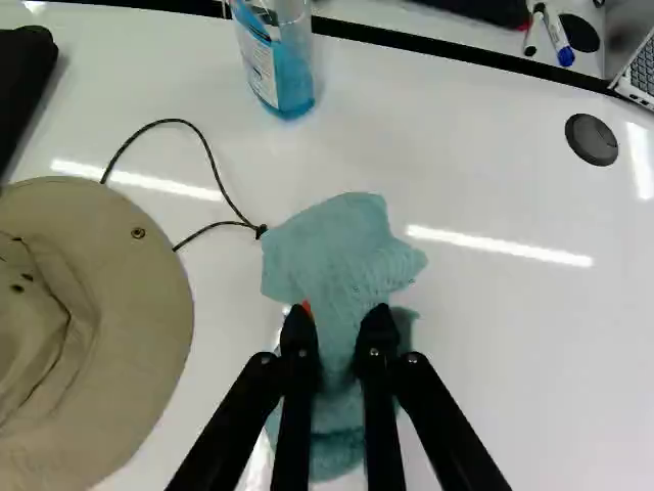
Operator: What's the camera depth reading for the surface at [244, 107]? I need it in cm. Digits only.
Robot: 31.2
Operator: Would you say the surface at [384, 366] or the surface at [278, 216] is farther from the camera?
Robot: surface at [278, 216]
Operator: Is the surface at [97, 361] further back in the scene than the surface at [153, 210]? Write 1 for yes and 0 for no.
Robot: 0
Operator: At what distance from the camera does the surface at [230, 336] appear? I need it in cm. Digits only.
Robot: 24.9
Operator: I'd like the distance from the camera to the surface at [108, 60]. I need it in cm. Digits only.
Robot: 31.2
